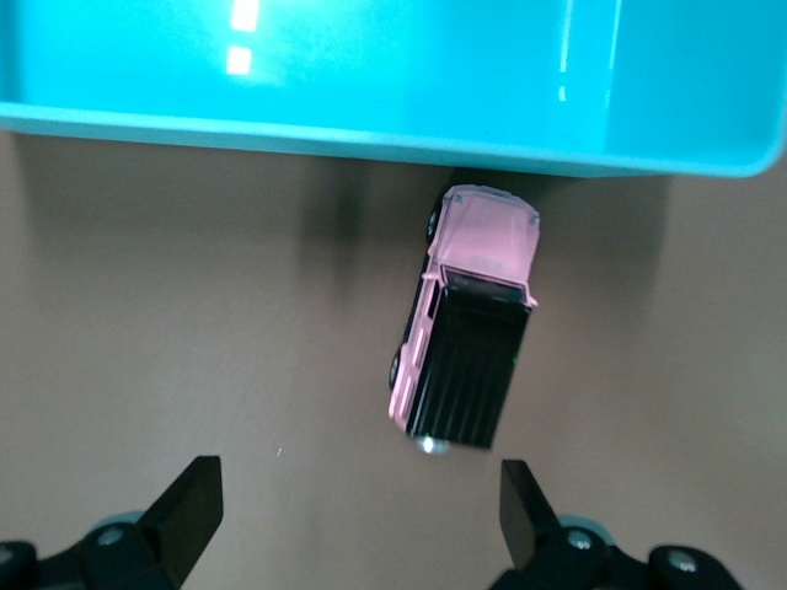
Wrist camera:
### So is the pink jeep toy at pixel [466, 327] left of the fingers, or right of them?
The lateral correction needed for the pink jeep toy at pixel [466, 327] is to the right.

### how far the turquoise bin at pixel [369, 74] from gripper fingers
Roughly is fine.
From the fingertips, the distance to the turquoise bin at pixel [369, 74] comes to 194 mm.

### vertical gripper-frame offset to the pink jeep toy at pixel [466, 327]? Roughly is fine.
From the hand camera's perspective, the pink jeep toy at pixel [466, 327] is offset from the gripper centerline by 39 mm up.

